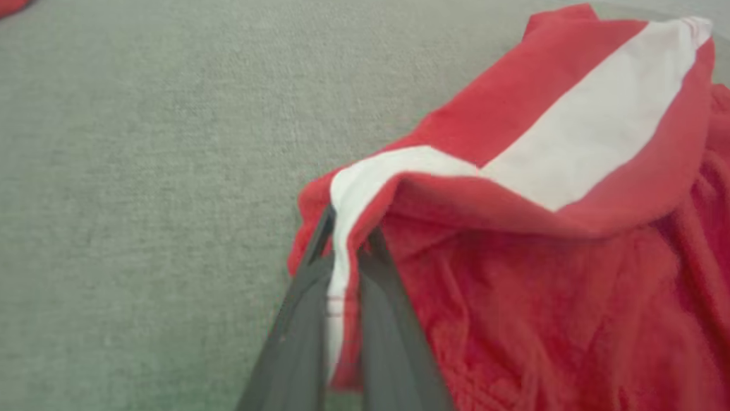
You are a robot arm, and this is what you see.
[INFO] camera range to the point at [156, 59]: 177 mm
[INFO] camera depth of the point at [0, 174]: 121 mm
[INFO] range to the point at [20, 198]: 118 mm
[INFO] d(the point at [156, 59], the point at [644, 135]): 244 mm
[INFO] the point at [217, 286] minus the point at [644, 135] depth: -44 mm
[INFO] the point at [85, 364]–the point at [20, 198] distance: 72 mm
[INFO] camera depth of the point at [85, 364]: 96 mm
